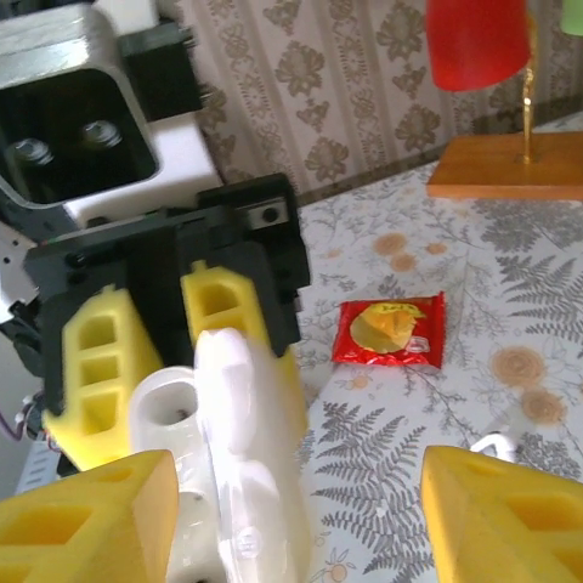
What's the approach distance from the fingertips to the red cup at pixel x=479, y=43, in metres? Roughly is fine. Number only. 0.36
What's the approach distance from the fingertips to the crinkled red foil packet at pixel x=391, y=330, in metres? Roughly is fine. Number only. 0.31
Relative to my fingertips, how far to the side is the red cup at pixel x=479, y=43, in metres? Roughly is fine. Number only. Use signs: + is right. +0.15
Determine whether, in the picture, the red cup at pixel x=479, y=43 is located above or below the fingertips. Above
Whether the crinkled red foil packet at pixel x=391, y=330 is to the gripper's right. Yes
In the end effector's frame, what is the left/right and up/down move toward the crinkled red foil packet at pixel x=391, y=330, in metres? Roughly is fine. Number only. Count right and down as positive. [+0.09, +0.14]
